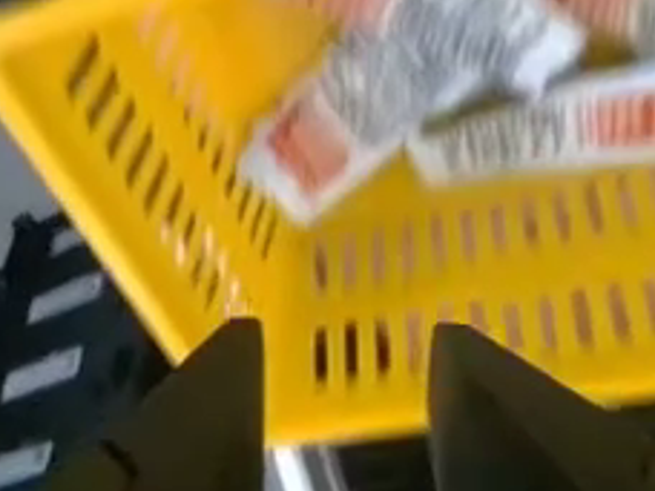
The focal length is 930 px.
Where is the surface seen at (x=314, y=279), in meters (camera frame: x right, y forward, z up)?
(-0.003, 0.224, -0.008)

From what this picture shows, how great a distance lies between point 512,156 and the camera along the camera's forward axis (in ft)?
0.69

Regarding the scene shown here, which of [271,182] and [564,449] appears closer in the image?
[564,449]

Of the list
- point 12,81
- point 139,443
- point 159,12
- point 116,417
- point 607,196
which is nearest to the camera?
point 139,443

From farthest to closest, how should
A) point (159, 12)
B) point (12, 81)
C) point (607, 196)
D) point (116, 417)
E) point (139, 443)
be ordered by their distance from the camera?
1. point (116, 417)
2. point (607, 196)
3. point (159, 12)
4. point (12, 81)
5. point (139, 443)

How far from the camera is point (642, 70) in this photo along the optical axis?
190 mm

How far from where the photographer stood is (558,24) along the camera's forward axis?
7.11 inches

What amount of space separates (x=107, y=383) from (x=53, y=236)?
0.12 metres

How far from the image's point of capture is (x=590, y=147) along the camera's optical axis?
20.7 centimetres

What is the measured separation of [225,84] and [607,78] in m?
0.08

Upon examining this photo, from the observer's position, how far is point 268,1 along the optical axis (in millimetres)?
192

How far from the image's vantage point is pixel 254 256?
8.33 inches

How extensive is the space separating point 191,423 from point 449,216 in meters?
0.15

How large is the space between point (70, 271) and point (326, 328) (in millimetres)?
255

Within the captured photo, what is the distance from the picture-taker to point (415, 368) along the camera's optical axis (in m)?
0.20

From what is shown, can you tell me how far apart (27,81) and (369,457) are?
151mm

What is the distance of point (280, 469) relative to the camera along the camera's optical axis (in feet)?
0.76

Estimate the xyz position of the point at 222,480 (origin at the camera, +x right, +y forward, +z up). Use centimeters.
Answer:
(-0.8, 6.7, -1.7)

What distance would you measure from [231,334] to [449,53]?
0.11 metres

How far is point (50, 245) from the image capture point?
46.1 cm

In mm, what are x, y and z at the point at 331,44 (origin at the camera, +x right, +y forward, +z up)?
(1, 197, 43)

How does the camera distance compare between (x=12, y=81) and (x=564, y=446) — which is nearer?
(x=564, y=446)

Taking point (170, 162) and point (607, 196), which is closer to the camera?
point (170, 162)
